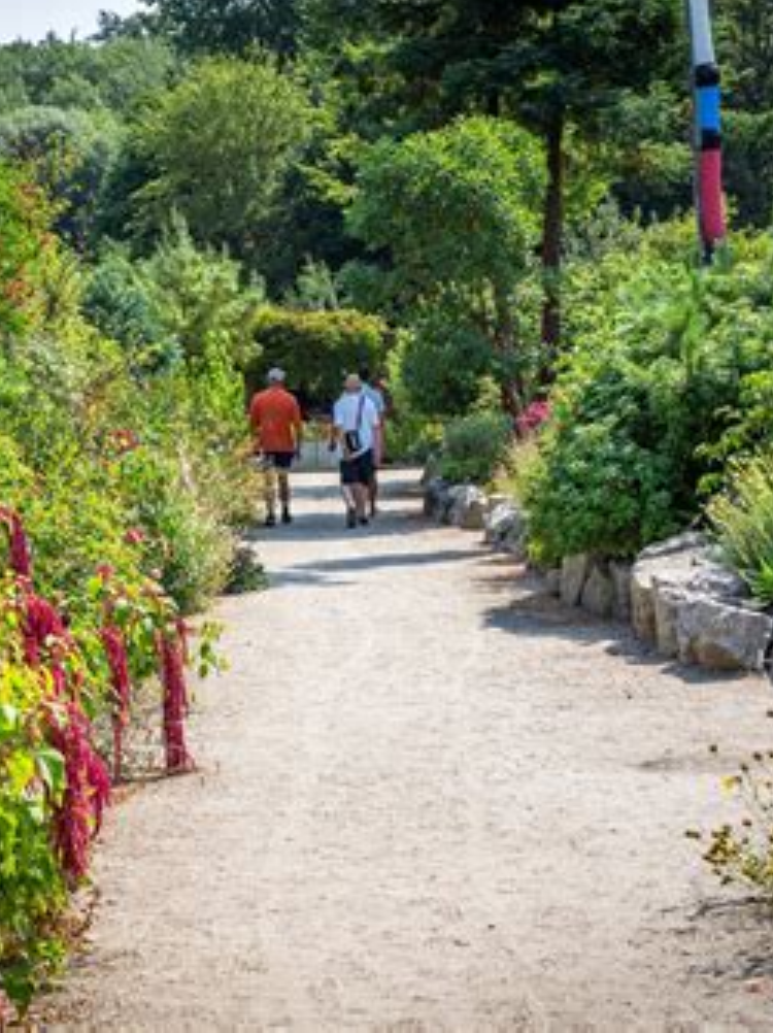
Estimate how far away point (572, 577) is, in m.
13.24
